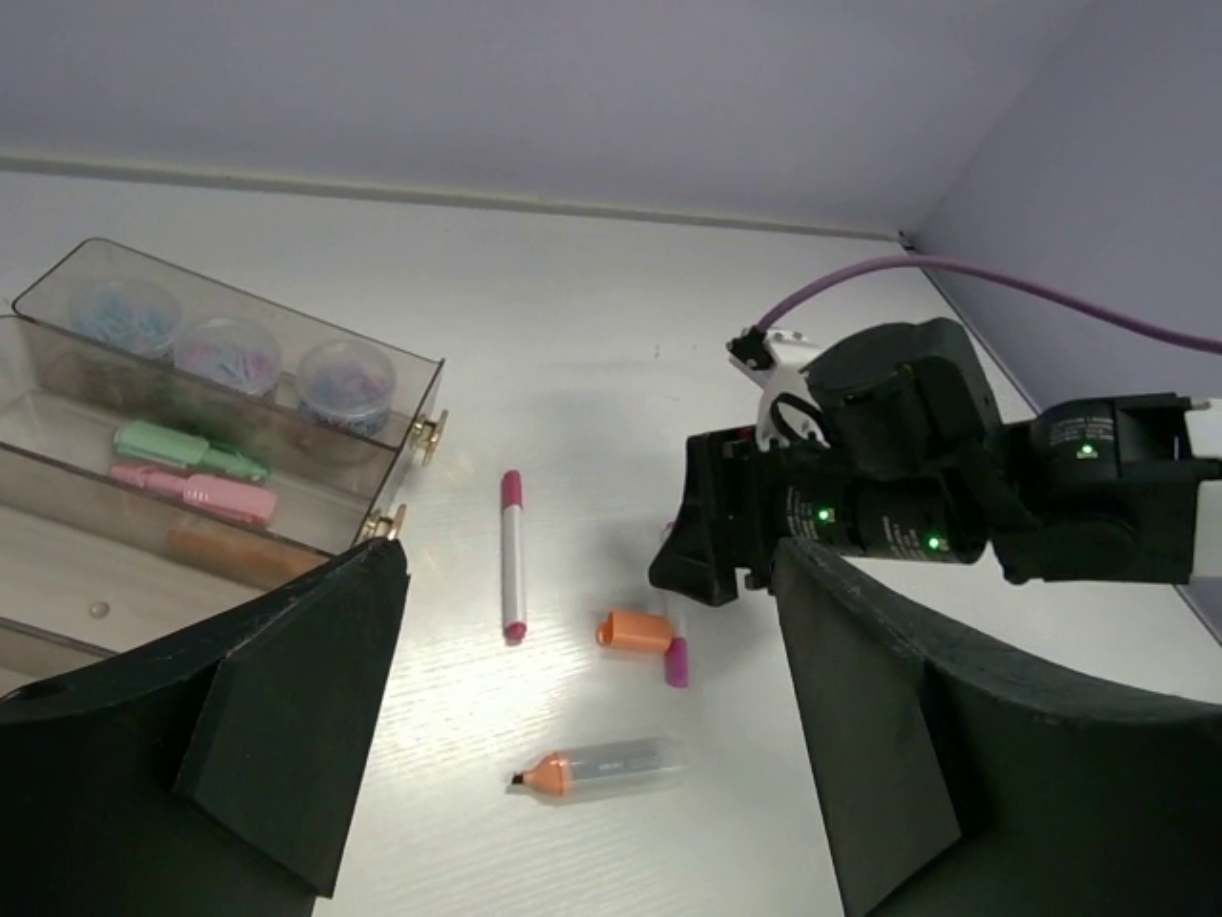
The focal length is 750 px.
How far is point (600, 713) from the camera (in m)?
0.439
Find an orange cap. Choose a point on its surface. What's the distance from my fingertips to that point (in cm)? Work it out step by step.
Where the fingertips would meet: at (586, 551), depth ~ 14.9 cm
Orange cap: at (638, 631), depth ~ 46.5 cm
Ahead = object depth - fingertip depth = 46.5 - 14.9 = 31.6 cm
Right of the fingertips ~ 2.0 cm
Down from the fingertips ~ 8.4 cm
Total distance = sqrt(ahead**2 + right**2 + down**2) = sqrt(31.6**2 + 2.0**2 + 8.4**2) = 32.8 cm
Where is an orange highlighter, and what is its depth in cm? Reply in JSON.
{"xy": [613, 765], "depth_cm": 42.1}
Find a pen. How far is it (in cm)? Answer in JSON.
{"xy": [510, 486], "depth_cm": 50.7}
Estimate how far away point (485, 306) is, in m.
0.616
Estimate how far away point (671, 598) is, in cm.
50.5
